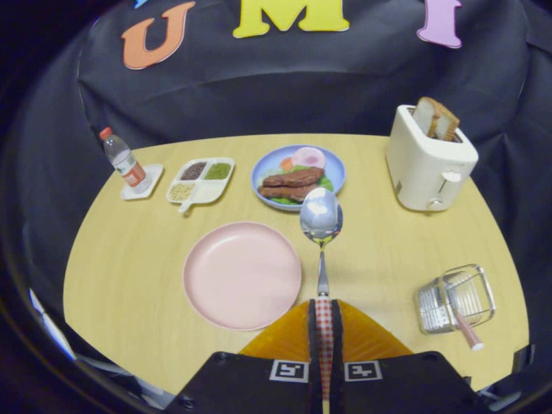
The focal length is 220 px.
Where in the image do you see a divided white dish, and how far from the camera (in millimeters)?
(200, 181), 523 millimeters

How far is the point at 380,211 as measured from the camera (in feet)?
1.339

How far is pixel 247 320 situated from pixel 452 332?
1.088 ft

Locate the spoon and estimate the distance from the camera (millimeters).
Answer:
(321, 220), 169 millimeters

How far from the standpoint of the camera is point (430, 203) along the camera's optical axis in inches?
13.69

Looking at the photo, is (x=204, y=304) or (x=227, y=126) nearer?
(x=204, y=304)

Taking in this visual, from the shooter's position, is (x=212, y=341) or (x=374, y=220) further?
(x=374, y=220)

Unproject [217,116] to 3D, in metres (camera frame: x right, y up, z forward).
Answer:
(-0.234, 0.374, 0.732)

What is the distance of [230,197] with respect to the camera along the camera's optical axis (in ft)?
1.614

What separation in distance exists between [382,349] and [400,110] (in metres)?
0.492

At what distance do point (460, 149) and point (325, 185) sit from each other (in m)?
0.286

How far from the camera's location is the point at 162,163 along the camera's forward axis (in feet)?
2.098

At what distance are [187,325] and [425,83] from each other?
993 millimetres

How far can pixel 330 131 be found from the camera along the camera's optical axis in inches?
29.15

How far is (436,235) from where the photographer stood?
345mm

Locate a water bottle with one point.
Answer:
[123, 160]

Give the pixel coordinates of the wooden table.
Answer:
(125,278)

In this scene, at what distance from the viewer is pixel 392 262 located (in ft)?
1.076

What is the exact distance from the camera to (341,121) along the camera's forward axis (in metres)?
0.704

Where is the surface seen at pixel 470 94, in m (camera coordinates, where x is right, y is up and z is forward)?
(0.677, 0.503, 0.466)

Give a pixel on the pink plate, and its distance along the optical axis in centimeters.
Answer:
(242,276), 35.0 centimeters

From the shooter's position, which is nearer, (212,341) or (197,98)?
(212,341)

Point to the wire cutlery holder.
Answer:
(456, 297)
